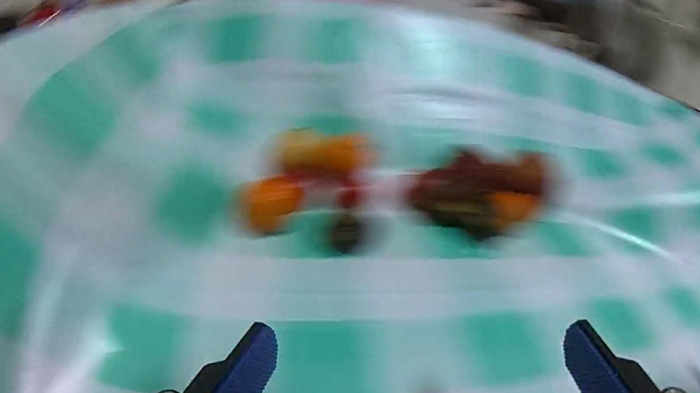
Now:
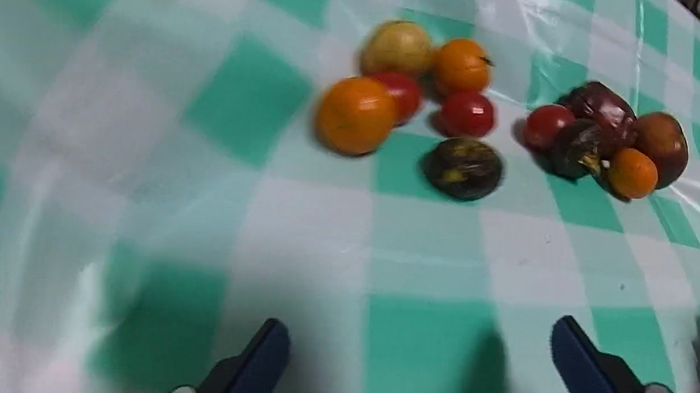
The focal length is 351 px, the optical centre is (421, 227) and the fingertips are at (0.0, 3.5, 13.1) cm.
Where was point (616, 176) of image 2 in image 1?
[491, 216]
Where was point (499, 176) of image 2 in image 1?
[385, 233]
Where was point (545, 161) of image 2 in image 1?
[430, 215]
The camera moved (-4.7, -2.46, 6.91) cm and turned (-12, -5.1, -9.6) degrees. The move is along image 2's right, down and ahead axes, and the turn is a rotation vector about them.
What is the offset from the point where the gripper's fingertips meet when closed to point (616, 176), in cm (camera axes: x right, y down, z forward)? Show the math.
In image 1: (491, 216)
Lens distortion: too large to triangulate
Depth ≈ 22.8 cm
Right of the camera ≈ 14.4 cm
Down from the camera ≈ -3.8 cm
From the fingertips = (right, down, depth) − fingertips = (14.4, -3.8, 22.8) − (0.0, 3.5, 13.1) = (14.4, -7.3, 9.7) cm
Between the fingers? no
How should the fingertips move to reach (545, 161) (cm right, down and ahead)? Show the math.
In image 1: (430, 215)
Lens distortion: too large to triangulate
Depth ≈ 23.7 cm
Right of the camera ≈ 8.9 cm
Down from the camera ≈ -4.8 cm
From the fingertips = (right, down, depth) − fingertips = (8.9, -4.8, 23.7) − (0.0, 3.5, 13.1) = (8.9, -8.3, 10.6) cm
Between the fingers? no
